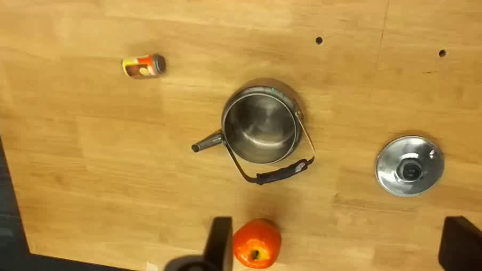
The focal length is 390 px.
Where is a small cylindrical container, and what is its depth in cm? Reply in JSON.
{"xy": [144, 66], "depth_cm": 55.2}
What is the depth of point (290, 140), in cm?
55.6
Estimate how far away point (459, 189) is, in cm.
58.5
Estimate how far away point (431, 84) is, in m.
0.525
